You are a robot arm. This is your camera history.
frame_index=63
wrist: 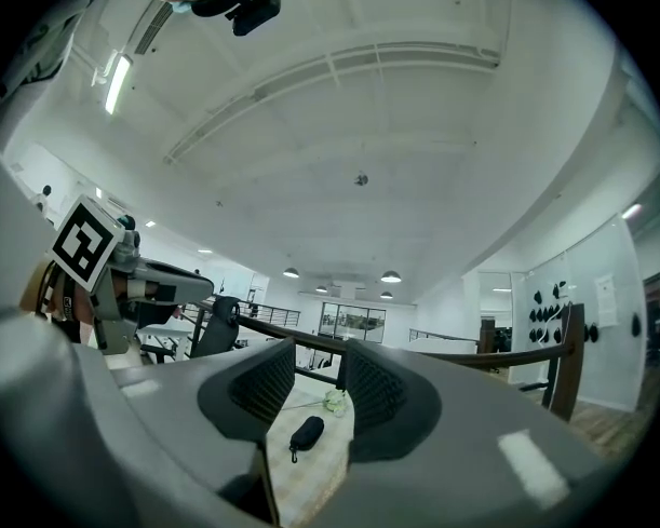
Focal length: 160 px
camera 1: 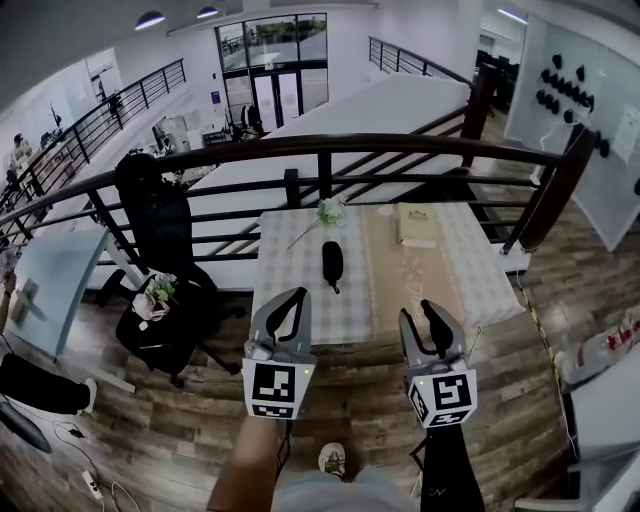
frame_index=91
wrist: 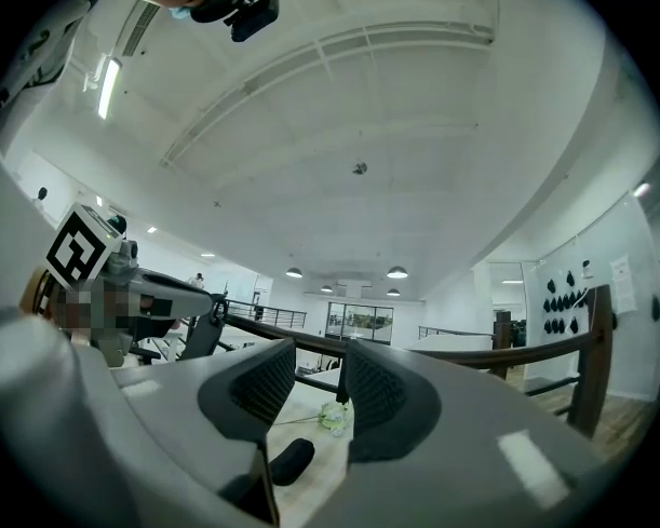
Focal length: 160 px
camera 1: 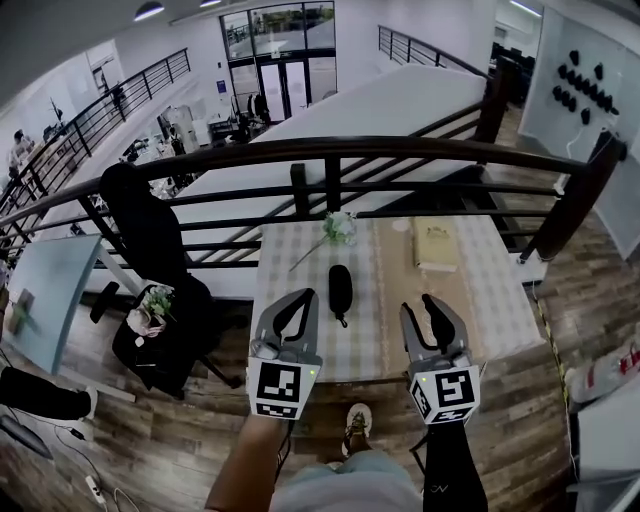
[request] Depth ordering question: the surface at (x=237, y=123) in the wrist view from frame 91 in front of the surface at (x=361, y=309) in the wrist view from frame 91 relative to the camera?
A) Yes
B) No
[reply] A)
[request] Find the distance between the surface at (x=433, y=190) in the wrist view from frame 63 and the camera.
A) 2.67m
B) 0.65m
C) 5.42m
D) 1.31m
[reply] A)
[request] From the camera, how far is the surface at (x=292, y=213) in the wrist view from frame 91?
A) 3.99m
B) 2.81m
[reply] A)
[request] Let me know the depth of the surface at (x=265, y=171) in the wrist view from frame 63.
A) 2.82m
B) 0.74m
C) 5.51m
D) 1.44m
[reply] A)
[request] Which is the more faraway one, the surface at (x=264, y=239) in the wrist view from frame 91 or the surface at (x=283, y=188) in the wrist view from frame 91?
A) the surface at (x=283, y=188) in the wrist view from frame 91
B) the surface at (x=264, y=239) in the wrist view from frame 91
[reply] B)
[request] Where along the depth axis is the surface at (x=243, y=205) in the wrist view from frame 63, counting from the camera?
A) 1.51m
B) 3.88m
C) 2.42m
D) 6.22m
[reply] B)
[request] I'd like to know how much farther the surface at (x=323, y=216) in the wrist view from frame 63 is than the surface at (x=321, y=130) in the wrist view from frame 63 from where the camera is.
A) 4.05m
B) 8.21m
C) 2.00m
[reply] C)
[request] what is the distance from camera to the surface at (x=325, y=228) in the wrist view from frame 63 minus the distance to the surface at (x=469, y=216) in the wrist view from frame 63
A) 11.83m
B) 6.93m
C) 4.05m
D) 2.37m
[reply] D)
